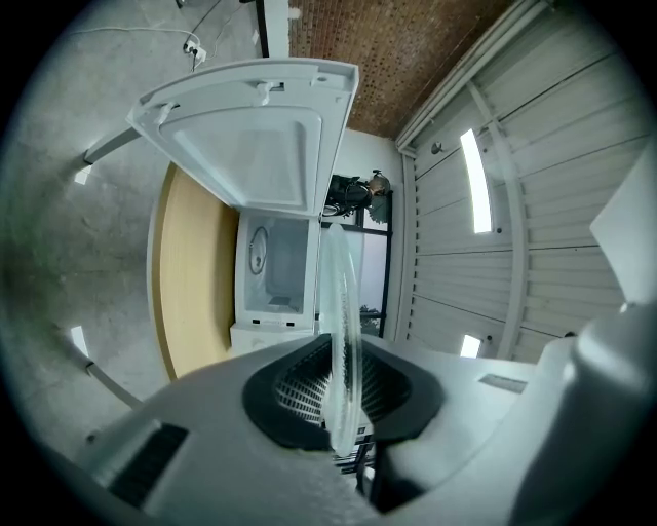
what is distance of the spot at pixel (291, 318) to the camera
roughly 42.8 centimeters
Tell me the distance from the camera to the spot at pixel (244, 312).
roughly 40.6 centimeters
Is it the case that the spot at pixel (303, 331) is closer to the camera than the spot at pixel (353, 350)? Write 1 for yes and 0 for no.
0
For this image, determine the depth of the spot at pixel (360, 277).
roughly 311.1 centimeters
